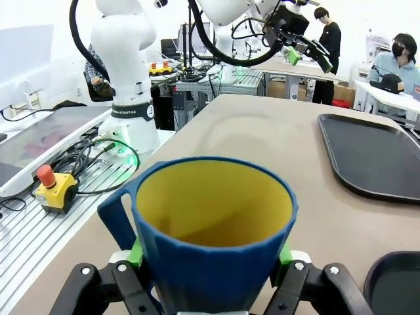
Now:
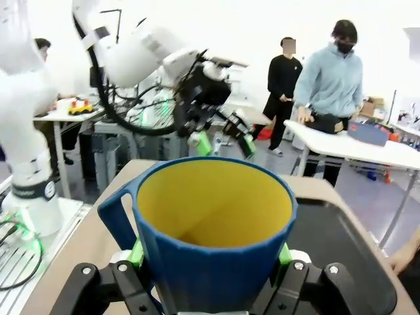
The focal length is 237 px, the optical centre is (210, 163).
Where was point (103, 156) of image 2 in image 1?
[184, 112]
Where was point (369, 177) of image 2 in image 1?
out of view
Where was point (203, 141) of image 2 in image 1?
[292, 51]
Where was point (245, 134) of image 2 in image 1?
[323, 54]
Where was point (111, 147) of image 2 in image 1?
[189, 108]
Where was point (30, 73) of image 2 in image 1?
[134, 16]
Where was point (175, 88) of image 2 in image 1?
[264, 21]
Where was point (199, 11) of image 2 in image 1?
out of view
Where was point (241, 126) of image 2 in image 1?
[320, 50]
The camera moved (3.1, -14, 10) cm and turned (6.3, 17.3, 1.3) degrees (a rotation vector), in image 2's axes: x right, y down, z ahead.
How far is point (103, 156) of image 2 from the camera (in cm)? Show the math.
Match in image 1: (184, 112)
Lens distortion: too large to triangulate
Depth by eye ≈ 162.6 cm
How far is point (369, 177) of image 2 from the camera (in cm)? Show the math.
Match in image 1: out of view, so can't triangulate
Depth by eye ≈ 310.8 cm
